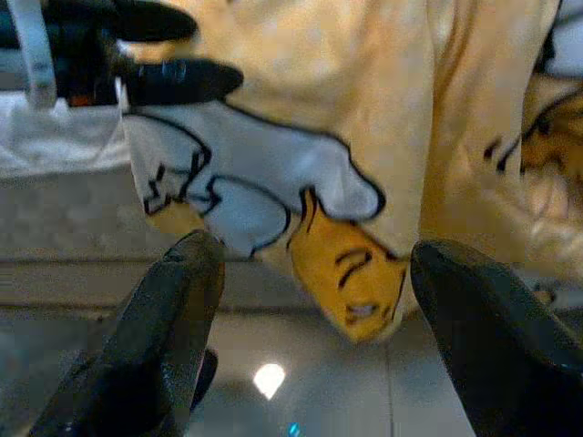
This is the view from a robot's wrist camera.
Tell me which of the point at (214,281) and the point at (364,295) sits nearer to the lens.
the point at (214,281)
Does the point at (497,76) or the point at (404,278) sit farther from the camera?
the point at (404,278)
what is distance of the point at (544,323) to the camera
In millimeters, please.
around 62 mm
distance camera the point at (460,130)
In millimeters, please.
around 245 mm
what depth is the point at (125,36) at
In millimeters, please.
around 233 mm
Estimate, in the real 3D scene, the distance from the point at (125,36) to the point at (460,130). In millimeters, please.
around 228 mm
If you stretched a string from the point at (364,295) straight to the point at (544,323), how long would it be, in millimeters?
around 246 mm
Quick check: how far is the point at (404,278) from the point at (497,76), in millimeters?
around 155 mm
